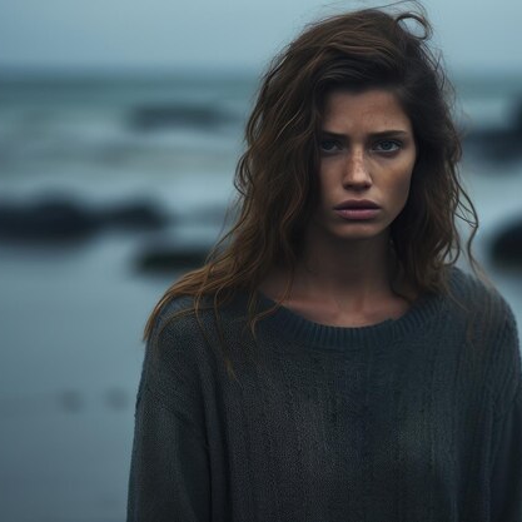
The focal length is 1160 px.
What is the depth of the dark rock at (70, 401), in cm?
470.7
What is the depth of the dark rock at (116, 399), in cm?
473.0
